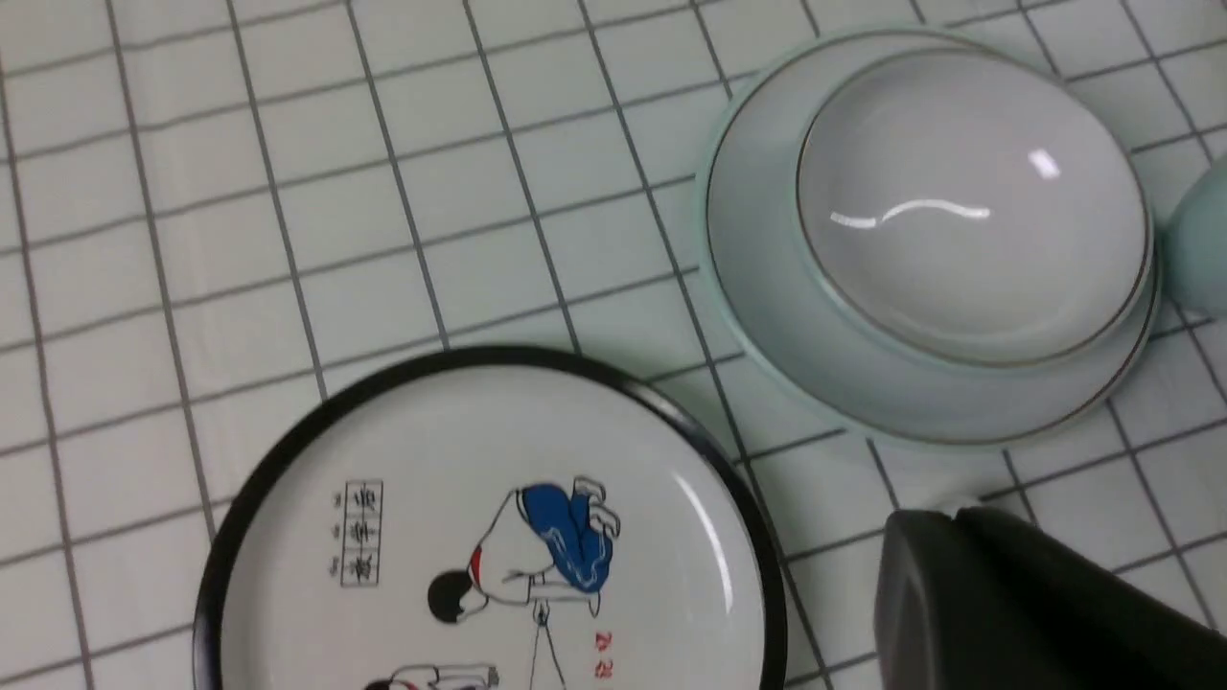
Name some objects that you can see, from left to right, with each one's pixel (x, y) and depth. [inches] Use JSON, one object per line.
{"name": "white plate with black rim", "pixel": [487, 517], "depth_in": 11.9}
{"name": "white bowl", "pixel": [766, 290], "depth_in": 12.9}
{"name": "white bowl", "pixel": [960, 206], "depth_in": 13.2}

